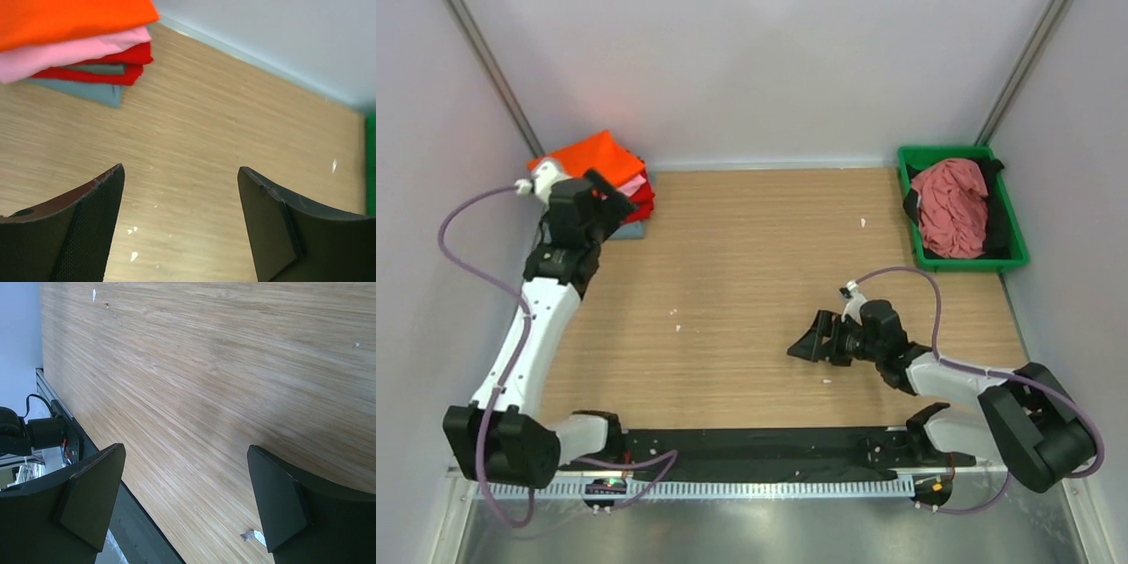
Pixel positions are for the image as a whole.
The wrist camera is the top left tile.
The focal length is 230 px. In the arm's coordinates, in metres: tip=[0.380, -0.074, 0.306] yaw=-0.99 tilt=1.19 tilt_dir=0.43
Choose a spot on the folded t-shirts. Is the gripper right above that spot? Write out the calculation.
Folded t-shirts: pixel (70, 35)
Going straight down, the gripper lands at: (126, 196)
Offset right in the picture: about -0.105 m
Offset up in the picture: about 0.196 m
Picture right, in the arm's axes = (cos(yaw), sin(yaw)) = (cos(-0.99), sin(-0.99)) = (0.549, -0.836)
Picture up, in the arm's axes = (-sin(yaw), cos(yaw)) = (0.836, 0.549)
Move = offset right * picture right + offset up * picture up = -0.105 * (0.549, -0.836) + 0.196 * (0.836, 0.549) = (0.106, 0.195) m
Target = tip + move = (0.380, -0.074) + (0.106, 0.195) = (0.486, 0.121) m
Length of the move = sqrt(0.106^2 + 0.195^2) = 0.222 m
Lined up (within 0.02 m)? 0.222 >= 0.02, so no
